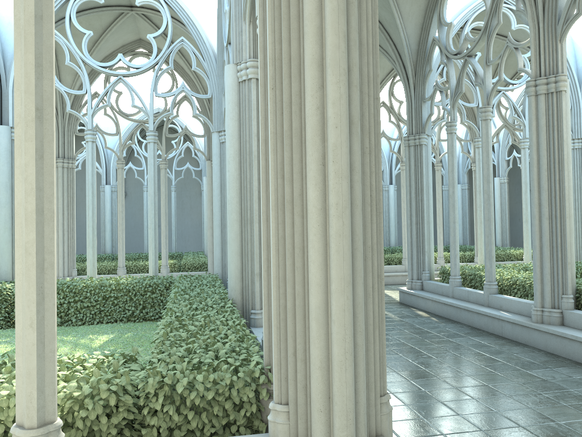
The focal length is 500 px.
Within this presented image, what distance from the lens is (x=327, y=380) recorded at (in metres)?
2.83

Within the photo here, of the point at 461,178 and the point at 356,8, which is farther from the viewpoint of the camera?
the point at 461,178

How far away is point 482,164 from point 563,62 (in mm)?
2342

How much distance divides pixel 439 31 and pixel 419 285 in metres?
5.77

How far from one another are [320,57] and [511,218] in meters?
29.0

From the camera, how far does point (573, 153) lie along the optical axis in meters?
13.1

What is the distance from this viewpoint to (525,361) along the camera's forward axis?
680 centimetres

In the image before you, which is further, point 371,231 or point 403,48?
point 403,48

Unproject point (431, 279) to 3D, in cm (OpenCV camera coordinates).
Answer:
(339, 147, 1216)

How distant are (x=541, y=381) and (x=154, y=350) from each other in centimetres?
453

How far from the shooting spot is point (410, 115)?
1228 cm

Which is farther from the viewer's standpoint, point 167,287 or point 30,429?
point 167,287

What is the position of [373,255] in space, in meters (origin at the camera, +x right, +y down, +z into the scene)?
(0.50, 0.22, 3.05)

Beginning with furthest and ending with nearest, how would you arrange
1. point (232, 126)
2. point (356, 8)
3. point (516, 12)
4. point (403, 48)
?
point (403, 48)
point (516, 12)
point (232, 126)
point (356, 8)

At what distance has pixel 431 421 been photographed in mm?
4743

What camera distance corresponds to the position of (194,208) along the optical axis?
2820 centimetres

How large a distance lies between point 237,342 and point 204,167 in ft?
65.7

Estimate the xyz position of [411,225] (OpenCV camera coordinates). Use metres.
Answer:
(2.91, 0.16, 12.16)

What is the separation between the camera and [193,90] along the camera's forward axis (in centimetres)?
1585

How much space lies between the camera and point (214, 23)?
40.5ft

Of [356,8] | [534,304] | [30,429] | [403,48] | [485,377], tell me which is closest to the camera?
[30,429]

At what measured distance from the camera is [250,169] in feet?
21.6

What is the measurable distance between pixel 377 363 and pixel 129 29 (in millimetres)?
14121
